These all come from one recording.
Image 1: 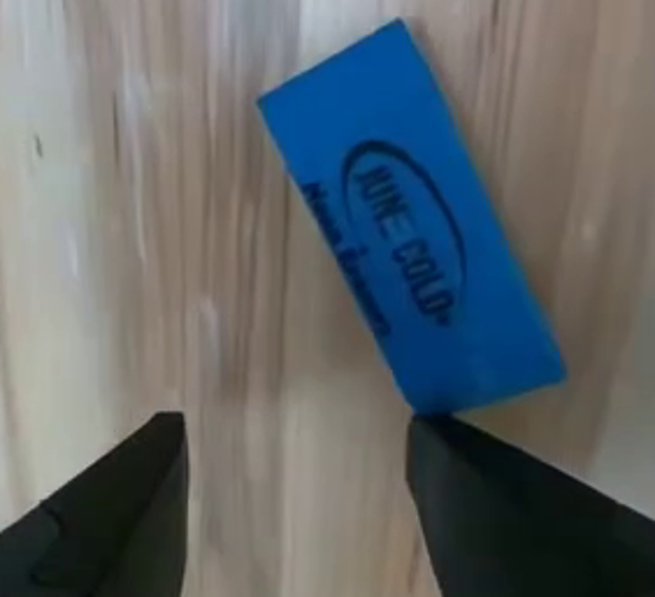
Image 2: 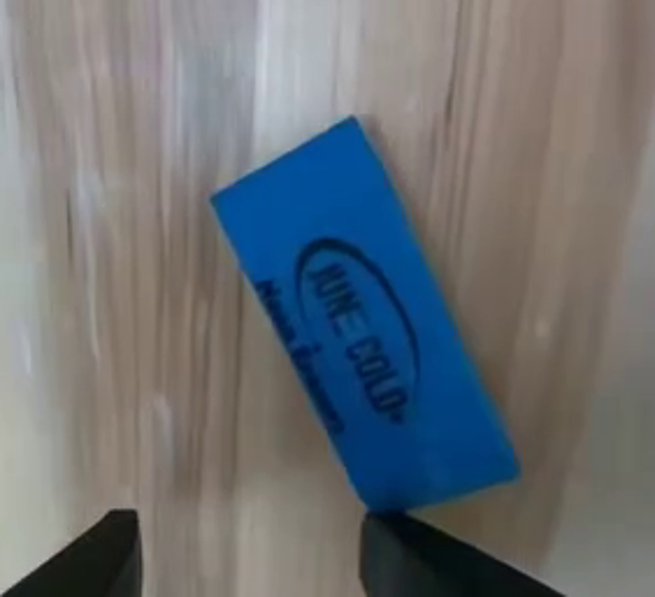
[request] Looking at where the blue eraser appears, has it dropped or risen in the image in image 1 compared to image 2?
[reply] risen
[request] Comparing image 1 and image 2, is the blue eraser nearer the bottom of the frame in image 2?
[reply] yes
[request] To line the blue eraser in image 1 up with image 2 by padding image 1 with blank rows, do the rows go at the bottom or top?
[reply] top
